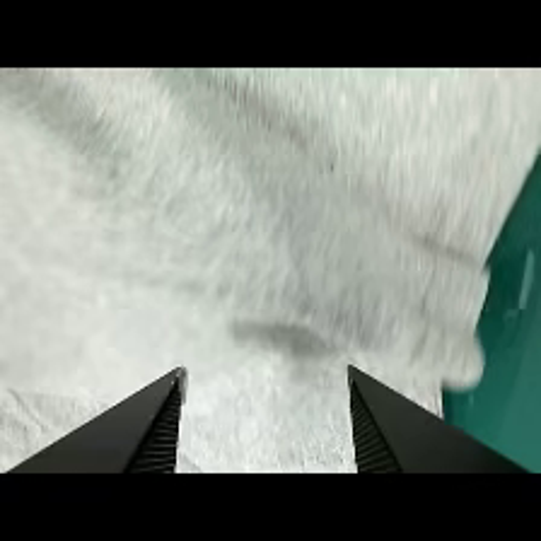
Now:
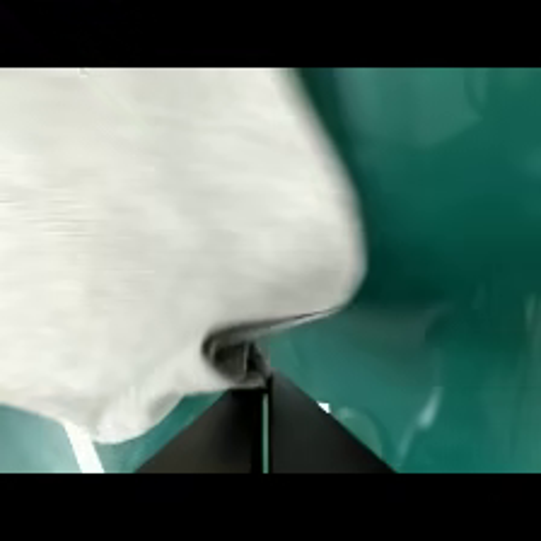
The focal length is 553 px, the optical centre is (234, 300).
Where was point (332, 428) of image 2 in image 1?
on the gripper
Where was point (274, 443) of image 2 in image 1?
on the gripper
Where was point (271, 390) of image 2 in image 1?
on the gripper
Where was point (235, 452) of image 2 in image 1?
on the gripper
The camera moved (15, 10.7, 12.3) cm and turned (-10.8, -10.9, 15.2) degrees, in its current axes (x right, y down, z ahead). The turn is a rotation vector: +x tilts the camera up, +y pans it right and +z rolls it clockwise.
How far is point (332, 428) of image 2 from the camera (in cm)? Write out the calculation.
Same point in image 1: it moves with the camera, so can't triangulate
Depth by eye ≈ 12.6 cm
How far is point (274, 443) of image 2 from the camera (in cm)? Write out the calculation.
Same point in image 1: it moves with the camera, so can't triangulate
Depth by eye ≈ 12.3 cm
